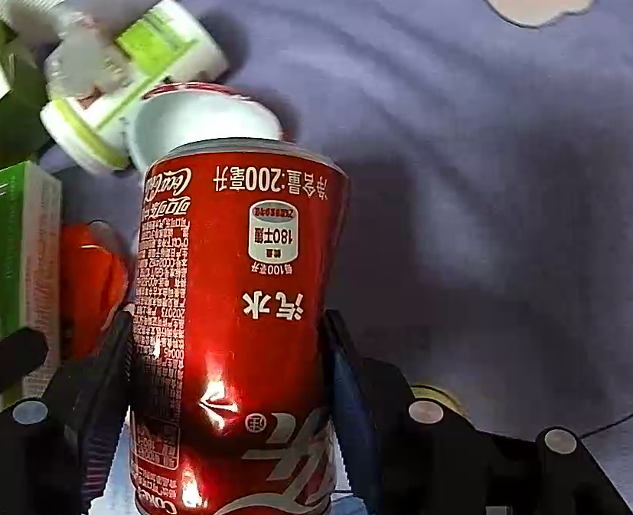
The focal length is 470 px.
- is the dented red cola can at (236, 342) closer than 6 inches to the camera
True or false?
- true
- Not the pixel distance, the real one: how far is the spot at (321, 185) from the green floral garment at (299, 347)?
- no green floral garment visible
